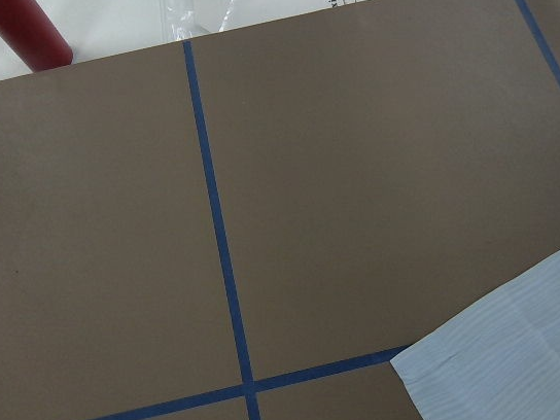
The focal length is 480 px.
Q: Camera distance of point <364, 311>?
A: Roughly 455mm.
Q: Point <138, 414> is how far from point <65, 43>?
A: Estimated: 523mm.
Q: Estimate the camera's range to point <79, 104>.
A: Looks like 551mm.
Q: How far is point <138, 414> from me, looking through this camera?
A: Its depth is about 438mm.
Q: What distance separates point <483, 156> from the camera?
A: 499mm from the camera.
Q: Can you tell how far point <313, 173> is from the camera?
A: That's 505mm.
